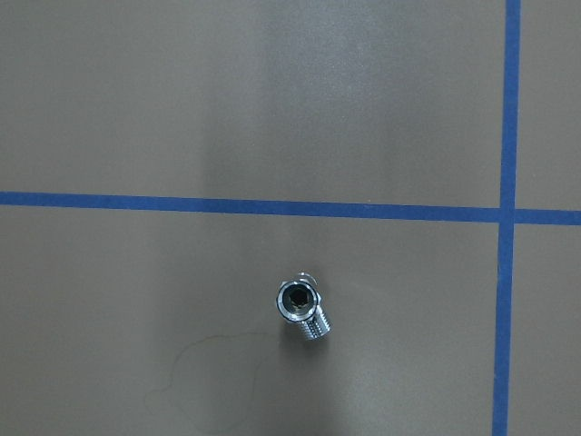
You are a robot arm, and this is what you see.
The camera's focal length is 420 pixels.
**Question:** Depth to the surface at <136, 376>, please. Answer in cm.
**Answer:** I'd say 30.6 cm.

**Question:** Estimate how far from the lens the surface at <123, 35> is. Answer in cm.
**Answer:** Looks like 31.2 cm.

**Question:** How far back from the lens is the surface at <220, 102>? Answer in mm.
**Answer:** It's roughly 305 mm from the lens.

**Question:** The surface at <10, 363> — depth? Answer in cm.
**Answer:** The camera is 31.4 cm from the surface at <10, 363>.

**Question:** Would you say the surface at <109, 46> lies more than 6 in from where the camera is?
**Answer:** yes

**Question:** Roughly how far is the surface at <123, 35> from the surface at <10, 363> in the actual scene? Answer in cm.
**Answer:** Around 26.0 cm.

